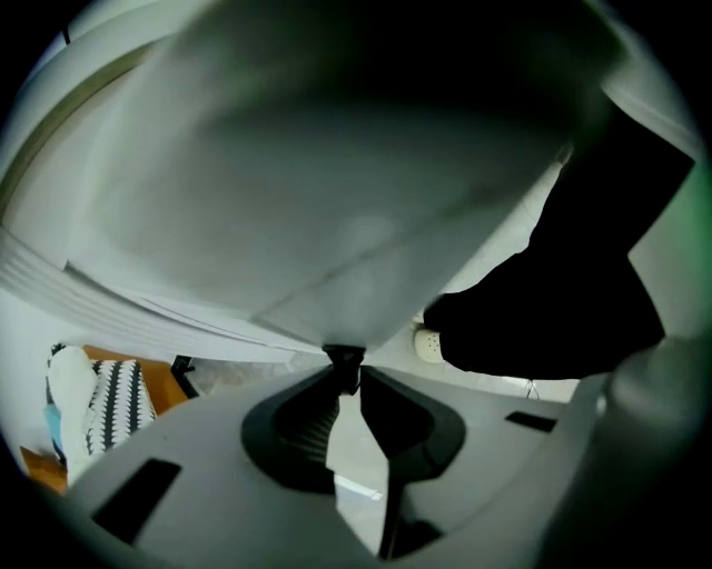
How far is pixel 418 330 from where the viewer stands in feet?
2.002

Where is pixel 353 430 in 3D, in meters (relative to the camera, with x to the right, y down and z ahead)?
(-0.003, 0.526, 0.494)

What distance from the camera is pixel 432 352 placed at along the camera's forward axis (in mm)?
539

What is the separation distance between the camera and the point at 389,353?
1.993 feet

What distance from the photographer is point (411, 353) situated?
1.984 ft

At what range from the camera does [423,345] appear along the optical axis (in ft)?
1.838

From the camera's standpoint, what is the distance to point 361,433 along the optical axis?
1.603ft

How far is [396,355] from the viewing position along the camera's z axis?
1.983 feet

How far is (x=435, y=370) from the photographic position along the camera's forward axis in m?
0.579

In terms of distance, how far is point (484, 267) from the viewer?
2.369 feet
